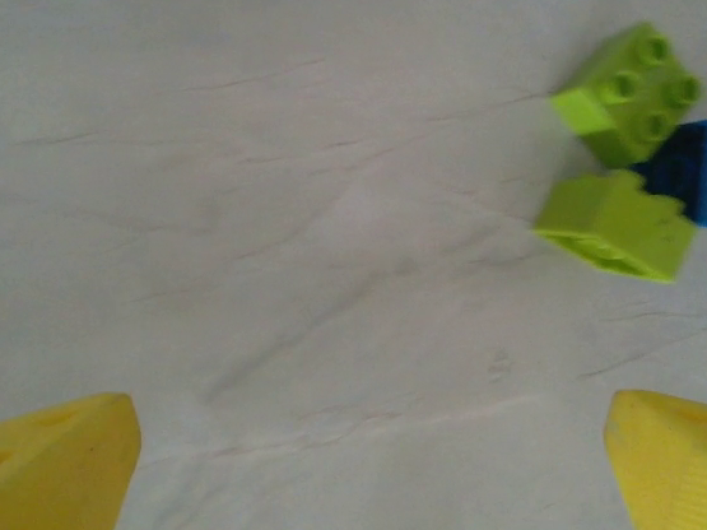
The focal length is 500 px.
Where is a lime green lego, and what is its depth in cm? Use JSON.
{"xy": [624, 101], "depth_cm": 14.6}
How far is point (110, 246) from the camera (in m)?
0.142
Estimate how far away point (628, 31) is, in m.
0.154
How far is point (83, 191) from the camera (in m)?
0.140
